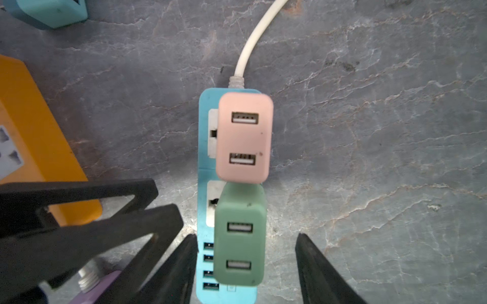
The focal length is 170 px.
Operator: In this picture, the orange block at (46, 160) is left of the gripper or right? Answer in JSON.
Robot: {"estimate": "left"}
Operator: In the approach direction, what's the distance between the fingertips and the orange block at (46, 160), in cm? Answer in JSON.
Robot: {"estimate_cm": 6.2}
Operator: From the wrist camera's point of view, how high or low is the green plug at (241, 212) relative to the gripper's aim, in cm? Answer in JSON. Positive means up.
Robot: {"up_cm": 2.5}
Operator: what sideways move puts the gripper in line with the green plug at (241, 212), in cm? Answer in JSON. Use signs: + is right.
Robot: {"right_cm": -0.1}
